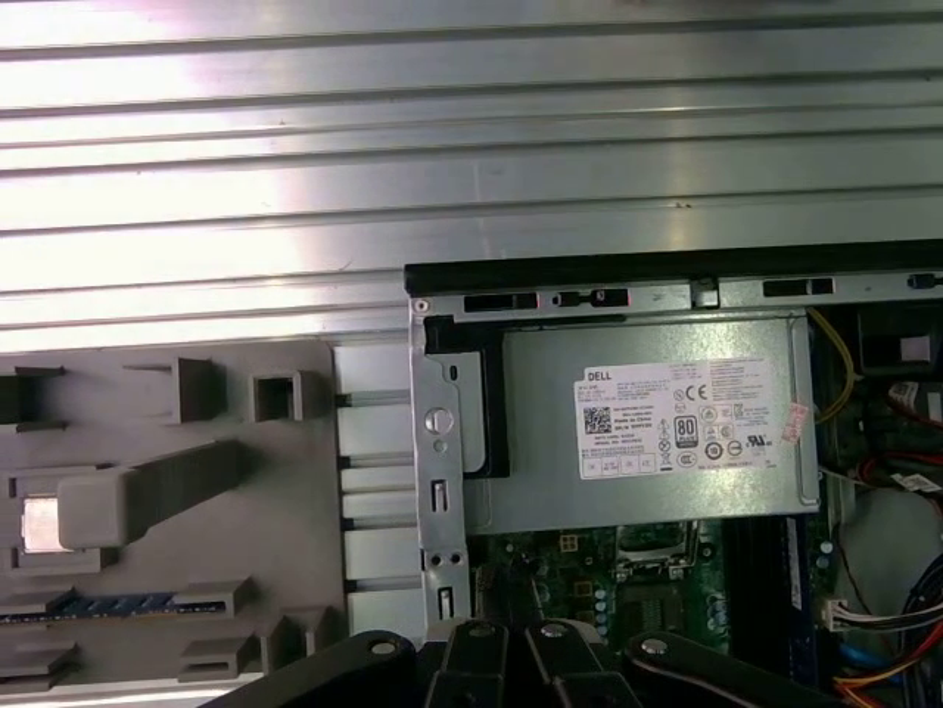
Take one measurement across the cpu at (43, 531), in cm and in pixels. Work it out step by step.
Physical size ≈ 3.4 cm
Endpoints: (38, 497), (47, 553)
Apparent size = √((47 − 38)² + (553 − 497)²) = 57 px
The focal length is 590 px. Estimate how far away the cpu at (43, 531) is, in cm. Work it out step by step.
Depth = focal length × physical size / apparent size = 590 × 3.4 / 57 = 35.2 cm
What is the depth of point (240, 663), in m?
0.349
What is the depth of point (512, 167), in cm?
38.7
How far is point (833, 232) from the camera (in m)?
0.388
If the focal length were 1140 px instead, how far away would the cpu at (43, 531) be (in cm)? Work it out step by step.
Depth = focal length × physical size / apparent size = 1140 × 3.4 / 57 = 68.0 cm
